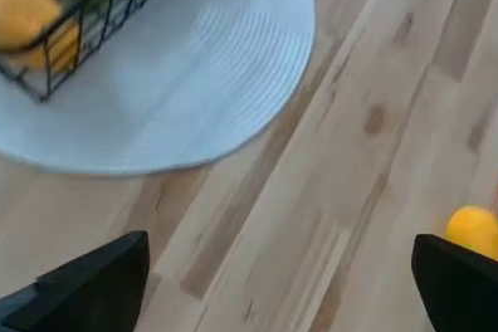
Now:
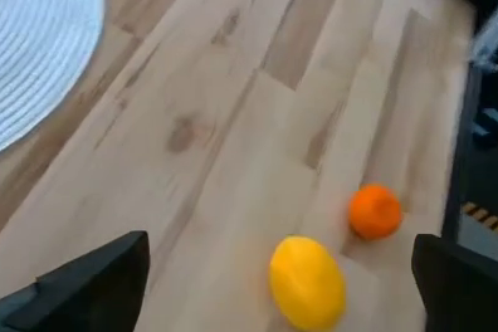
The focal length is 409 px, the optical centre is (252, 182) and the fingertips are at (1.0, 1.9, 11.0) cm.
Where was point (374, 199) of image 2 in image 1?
out of view
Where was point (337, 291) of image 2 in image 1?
out of view
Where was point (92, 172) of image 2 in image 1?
[315, 150]
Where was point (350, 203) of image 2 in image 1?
out of view
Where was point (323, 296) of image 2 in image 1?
[495, 250]
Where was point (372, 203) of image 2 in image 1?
out of view
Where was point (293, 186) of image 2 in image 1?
[459, 166]
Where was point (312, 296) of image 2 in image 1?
[487, 249]
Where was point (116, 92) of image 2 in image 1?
[327, 85]
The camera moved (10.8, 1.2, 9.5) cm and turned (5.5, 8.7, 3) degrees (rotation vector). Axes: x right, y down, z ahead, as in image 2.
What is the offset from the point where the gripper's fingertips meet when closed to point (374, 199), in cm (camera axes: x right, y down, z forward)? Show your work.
Same point in image 1: out of view, so can't triangulate
Depth: about 32.2 cm
Right of the camera = (x - centre x) * depth / focal length = (374 - 252) * 32.2 / 409 = 9.6 cm
Down from the camera = (y - centre y) * depth / focal length = (199 - 182) * 32.2 / 409 = 1.3 cm
Offset = (right, down, depth) - fingertips = (9.6, 1.3, 32.2) - (1.0, 1.9, 11.0) = (8.6, -0.6, 21.2) cm
Would the fingertips close on that exact spot? no
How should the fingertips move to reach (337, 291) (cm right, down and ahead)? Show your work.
Same point in image 1: out of view, so can't triangulate
Depth: about 26.8 cm
Right of the camera = (x - centre x) * depth / focal length = (337 - 252) * 26.8 / 409 = 5.6 cm
Down from the camera = (y - centre y) * depth / focal length = (291 - 182) * 26.8 / 409 = 7.1 cm
Offset = (right, down, depth) - fingertips = (5.6, 7.1, 26.8) - (1.0, 1.9, 11.0) = (4.6, 5.2, 15.8) cm
Would the fingertips close on that exact spot? no
